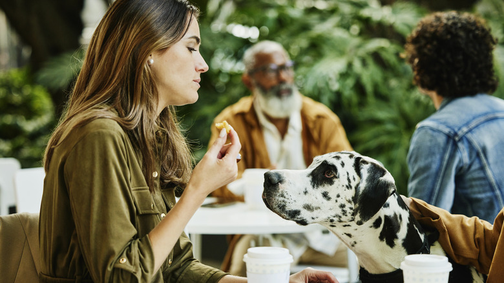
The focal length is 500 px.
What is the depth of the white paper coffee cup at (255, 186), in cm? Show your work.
Endpoints: (255, 168), (253, 209)
Physical size ≈ 24.2 cm
Apparent size = sqrt((255 - 253)^2 + (209 - 168)^2) = 41 px
Distance from the camera = focal length * physical size / apparent size = 500 * 24.2 / 41 = 295.1 cm
